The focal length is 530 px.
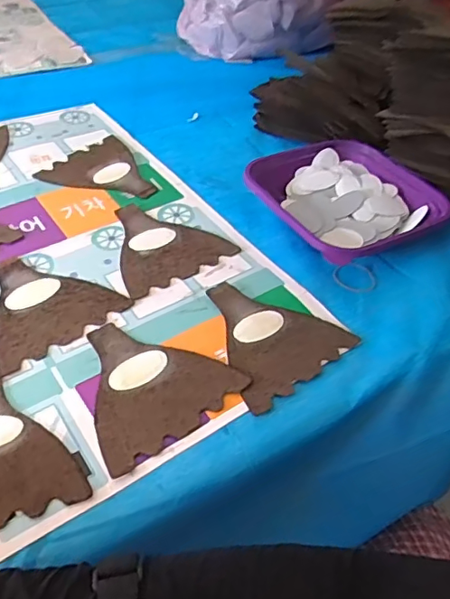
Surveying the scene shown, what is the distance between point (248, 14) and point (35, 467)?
2.419 feet

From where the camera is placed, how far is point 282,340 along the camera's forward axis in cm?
46.1

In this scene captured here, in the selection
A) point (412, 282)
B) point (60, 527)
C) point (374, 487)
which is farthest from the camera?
point (412, 282)

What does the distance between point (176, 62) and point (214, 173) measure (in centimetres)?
29.9

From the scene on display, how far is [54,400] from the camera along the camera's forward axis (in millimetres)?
411

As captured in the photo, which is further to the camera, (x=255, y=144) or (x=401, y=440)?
(x=255, y=144)

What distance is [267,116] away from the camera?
69.9cm

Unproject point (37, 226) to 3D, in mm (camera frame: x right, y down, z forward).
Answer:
(-195, -76, 557)

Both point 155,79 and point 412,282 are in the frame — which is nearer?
point 412,282

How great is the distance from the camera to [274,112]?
0.691 m

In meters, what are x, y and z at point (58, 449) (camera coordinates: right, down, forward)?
(-0.118, 0.106, 0.382)

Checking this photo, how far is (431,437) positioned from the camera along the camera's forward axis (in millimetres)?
449

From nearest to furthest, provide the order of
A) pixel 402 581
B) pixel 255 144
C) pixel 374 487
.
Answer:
pixel 402 581, pixel 374 487, pixel 255 144

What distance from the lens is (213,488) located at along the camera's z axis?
0.378m

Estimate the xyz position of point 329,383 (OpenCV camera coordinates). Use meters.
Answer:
(0.086, 0.069, 0.438)

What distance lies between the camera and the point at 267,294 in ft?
1.648

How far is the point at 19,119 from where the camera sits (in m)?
0.696

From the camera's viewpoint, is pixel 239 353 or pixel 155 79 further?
pixel 155 79

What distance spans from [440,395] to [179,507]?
0.241 metres

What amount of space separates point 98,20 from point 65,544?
0.934 metres

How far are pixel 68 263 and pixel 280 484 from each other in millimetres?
286

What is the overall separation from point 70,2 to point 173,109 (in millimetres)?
477

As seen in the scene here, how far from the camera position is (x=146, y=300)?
49.1 cm
